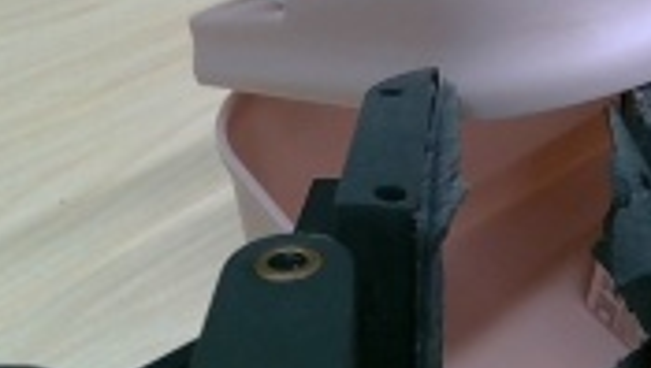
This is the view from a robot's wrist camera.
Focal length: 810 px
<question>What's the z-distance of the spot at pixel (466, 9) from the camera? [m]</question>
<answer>0.096 m</answer>
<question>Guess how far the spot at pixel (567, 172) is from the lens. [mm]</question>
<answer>364 mm</answer>
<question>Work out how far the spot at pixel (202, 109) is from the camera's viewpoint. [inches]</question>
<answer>16.3 in</answer>
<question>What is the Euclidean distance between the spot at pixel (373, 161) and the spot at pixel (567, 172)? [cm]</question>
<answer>30.2 cm</answer>
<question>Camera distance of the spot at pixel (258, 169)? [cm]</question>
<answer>24.0 cm</answer>
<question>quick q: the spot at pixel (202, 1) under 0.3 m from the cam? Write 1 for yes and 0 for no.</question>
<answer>0</answer>
